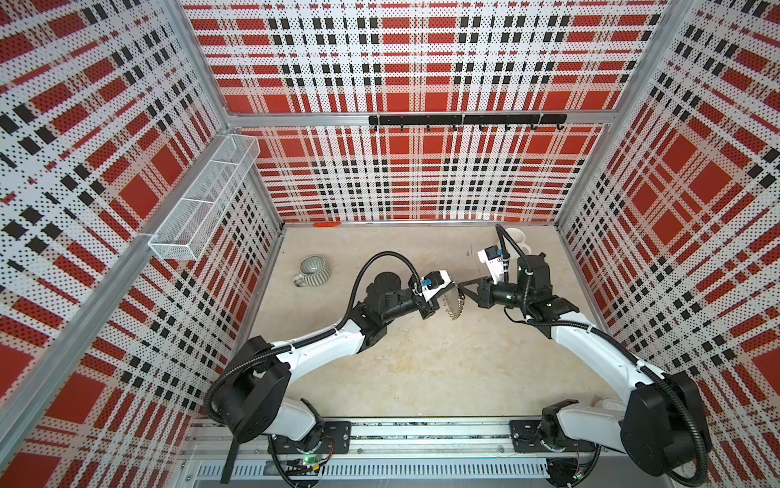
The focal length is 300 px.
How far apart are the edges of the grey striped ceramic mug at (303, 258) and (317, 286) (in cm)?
12.1
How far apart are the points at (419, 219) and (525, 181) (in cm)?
44.9
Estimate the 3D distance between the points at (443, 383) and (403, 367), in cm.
12.2
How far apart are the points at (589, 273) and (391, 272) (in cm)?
83.4
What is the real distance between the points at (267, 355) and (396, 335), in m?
0.524
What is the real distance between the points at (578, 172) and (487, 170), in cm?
33.3
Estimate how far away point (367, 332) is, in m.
0.606
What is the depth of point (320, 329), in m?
0.554
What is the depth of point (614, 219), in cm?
96.8
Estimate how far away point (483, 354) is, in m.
0.893
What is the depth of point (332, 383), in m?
0.842
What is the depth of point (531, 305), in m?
0.649
